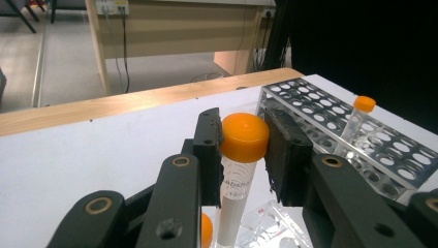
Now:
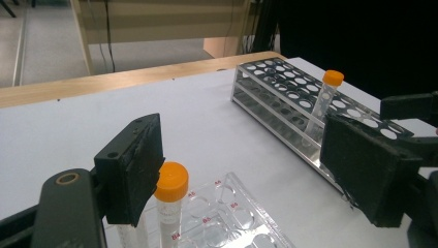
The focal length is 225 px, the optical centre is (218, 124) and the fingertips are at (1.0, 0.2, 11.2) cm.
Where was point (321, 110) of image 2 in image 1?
[350, 133]
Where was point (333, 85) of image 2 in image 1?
[364, 111]
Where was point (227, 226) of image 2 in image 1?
out of view
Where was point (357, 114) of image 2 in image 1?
[387, 137]
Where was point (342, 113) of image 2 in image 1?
[371, 136]
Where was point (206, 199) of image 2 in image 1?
[251, 228]
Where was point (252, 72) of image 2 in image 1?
[277, 94]
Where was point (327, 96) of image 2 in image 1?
[356, 119]
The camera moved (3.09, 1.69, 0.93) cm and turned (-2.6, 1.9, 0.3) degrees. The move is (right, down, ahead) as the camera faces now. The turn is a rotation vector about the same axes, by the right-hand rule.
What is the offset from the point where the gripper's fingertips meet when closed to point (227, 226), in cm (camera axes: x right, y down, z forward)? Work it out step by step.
Match in image 1: out of view, so can't triangulate
Depth by eye ~ 16.1 cm
Right of the camera = (x - centre x) * depth / focal length = (227 - 218) * 16.1 / 225 = 0.6 cm
Down from the camera = (y - centre y) * depth / focal length = (226 - 124) * 16.1 / 225 = 7.3 cm
From the fingertips = (right, down, depth) - fingertips = (0.6, 7.3, 16.1) - (1.0, 0.2, 11.2) = (-0.4, 7.1, 4.9) cm
If I closed now, would that point be between the fingertips? no
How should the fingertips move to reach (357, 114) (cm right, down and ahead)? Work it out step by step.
Match in image 1: (387, 137)
Lens distortion: small
With the camera's turn undone = (387, 137) rotated by (2.6, -1.9, -0.3) degrees = (375, 126)
Shift in x = 375 - 357 = 18 px
Pixels from centre = 375 - 218 = 157 px
Depth = (focal length * move right - pixels from centre * move ahead) / shift = (225 * 3.09 - 157 * 0.93) / 18 = (695.25 - 146.01) / 18 = 549.24 / 18 = 30.5 cm
Right of the camera ~ 19.0 cm
Down from the camera ~ -1.4 cm
From the fingertips = (right, down, depth) - fingertips = (19.0, -1.4, 30.5) - (1.0, 0.2, 11.2) = (18.0, -1.6, 19.3) cm
If I closed now, would that point be between the fingertips? no
